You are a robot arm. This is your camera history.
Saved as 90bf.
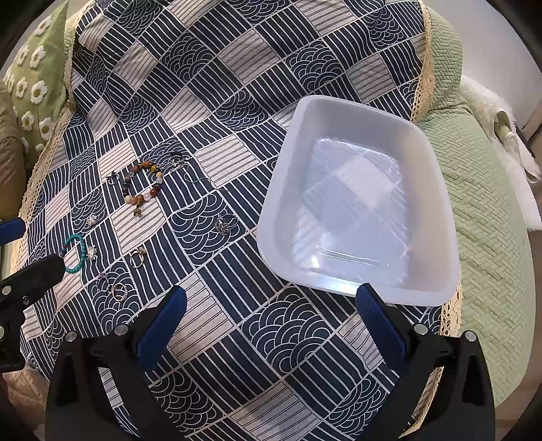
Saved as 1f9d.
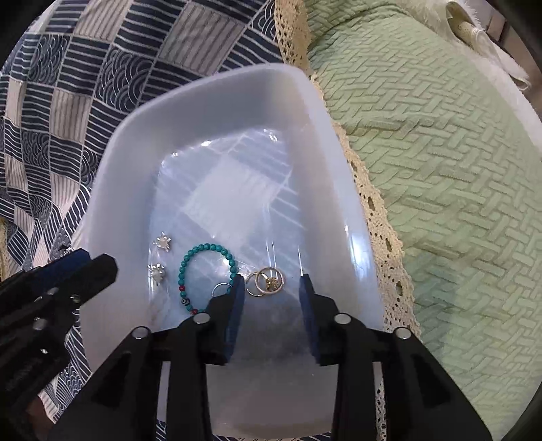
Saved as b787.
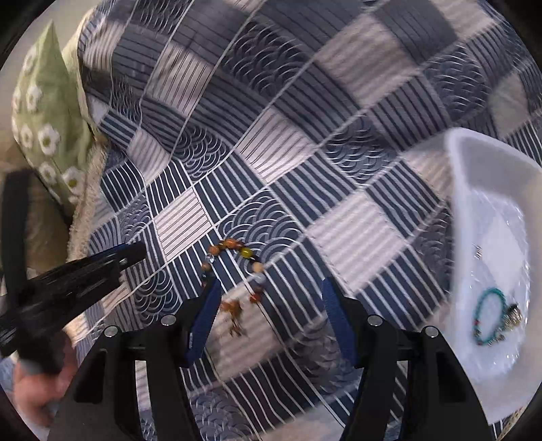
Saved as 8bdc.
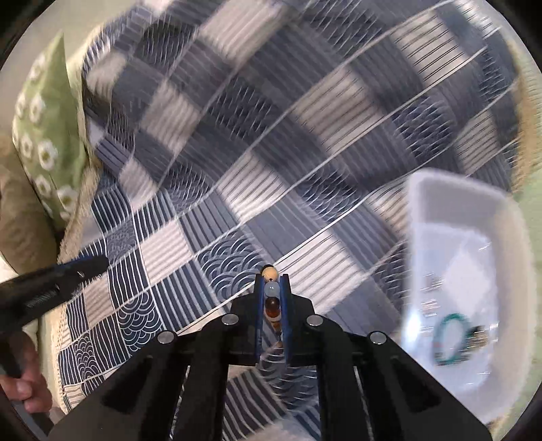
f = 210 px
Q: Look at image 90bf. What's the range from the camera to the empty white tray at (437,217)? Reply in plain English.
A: From where the picture was taken, the empty white tray at (437,217) is about 19.5 cm away.
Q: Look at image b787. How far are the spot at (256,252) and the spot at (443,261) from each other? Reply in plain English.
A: Going straight from the spot at (256,252) to the spot at (443,261) covers 20.0 cm.
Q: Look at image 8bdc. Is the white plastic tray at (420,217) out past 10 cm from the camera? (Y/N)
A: Y
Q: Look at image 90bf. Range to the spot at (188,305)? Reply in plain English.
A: The scene depth at the spot at (188,305) is 19.9 cm.
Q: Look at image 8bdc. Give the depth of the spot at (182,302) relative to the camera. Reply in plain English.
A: The spot at (182,302) appears at a camera distance of 23.3 cm.
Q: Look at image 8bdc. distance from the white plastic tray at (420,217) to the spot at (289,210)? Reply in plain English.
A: The distance of the white plastic tray at (420,217) from the spot at (289,210) is about 18.6 cm.
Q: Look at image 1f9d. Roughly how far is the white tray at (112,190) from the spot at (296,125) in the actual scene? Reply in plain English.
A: The estimated distance from the spot at (296,125) to the white tray at (112,190) is 18.5 cm.
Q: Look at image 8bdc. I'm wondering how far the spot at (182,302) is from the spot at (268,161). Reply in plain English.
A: The 3D distance between the spot at (268,161) and the spot at (182,302) comes to 21.0 cm.
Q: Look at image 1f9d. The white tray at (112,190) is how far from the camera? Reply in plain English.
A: In camera coordinates, the white tray at (112,190) has a depth of 16.2 cm.
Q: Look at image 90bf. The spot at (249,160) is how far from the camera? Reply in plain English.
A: Measured from the camera, the spot at (249,160) is 29.0 cm away.
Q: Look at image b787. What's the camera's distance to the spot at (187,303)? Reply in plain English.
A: The spot at (187,303) has a depth from the camera of 8.6 cm.
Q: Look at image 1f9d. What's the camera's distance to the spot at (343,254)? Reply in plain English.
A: From where the picture was taken, the spot at (343,254) is about 9.9 cm away.
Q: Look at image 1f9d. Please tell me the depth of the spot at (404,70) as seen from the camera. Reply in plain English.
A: Relative to the camera, the spot at (404,70) sits at a depth of 12.1 cm.
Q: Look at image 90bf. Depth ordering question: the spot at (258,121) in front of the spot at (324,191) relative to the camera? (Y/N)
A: N
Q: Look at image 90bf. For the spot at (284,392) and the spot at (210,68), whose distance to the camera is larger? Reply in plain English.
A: Between the spot at (284,392) and the spot at (210,68), the greater distance from the camera belongs to the spot at (210,68).
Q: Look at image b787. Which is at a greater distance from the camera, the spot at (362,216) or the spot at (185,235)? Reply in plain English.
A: As for the spot at (362,216) and the spot at (185,235), the farther away is the spot at (185,235).
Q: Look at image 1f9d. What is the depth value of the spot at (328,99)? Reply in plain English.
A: From the lens, the spot at (328,99) is about 16.9 cm away.
